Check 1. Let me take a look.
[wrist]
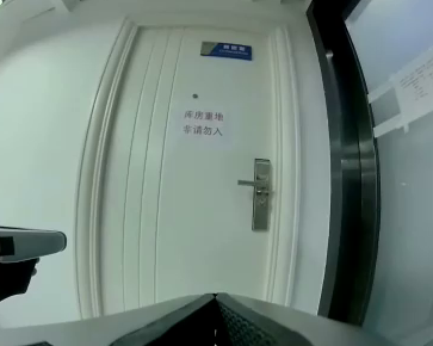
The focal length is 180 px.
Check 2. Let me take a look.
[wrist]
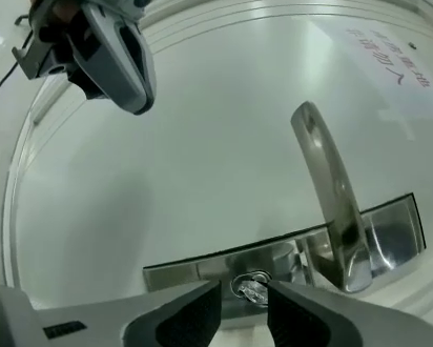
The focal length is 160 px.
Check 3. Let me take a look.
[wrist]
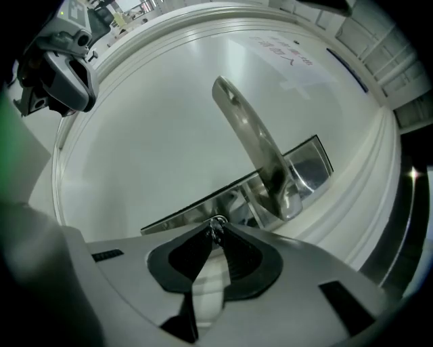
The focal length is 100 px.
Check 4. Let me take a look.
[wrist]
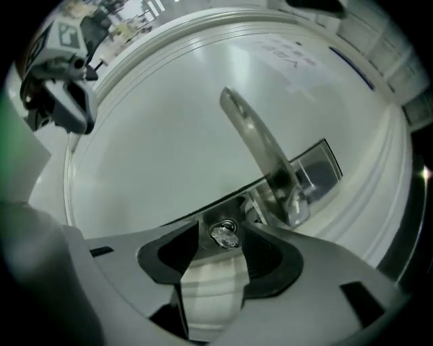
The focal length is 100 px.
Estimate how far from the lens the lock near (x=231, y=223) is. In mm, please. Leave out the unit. 123
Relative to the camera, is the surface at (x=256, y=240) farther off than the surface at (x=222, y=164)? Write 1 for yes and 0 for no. 0
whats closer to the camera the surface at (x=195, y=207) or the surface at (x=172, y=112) surface at (x=195, y=207)
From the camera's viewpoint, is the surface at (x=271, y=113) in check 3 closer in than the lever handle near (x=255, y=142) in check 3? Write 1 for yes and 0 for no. 0
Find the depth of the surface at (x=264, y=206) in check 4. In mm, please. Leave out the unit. 117
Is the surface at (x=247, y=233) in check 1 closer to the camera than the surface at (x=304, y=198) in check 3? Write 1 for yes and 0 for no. 0
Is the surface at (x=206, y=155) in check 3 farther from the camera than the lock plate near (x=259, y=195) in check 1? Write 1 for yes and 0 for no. 0
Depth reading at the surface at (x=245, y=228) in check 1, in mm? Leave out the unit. 778
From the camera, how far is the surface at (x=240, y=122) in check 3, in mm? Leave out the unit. 75
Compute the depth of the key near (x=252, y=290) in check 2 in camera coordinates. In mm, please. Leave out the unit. 119
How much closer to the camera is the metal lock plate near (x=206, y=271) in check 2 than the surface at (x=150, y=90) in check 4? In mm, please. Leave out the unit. 63
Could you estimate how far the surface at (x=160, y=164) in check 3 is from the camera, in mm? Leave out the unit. 148
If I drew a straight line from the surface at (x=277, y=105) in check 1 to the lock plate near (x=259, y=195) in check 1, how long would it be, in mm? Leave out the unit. 471
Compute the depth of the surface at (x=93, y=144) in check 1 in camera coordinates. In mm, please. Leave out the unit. 790
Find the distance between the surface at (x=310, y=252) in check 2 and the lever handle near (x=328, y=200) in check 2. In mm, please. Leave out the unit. 63
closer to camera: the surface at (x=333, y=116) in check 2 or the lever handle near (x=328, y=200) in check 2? lever handle near (x=328, y=200) in check 2
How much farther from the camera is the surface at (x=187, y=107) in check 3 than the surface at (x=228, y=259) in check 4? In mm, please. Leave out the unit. 36
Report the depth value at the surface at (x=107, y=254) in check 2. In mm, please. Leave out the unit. 194
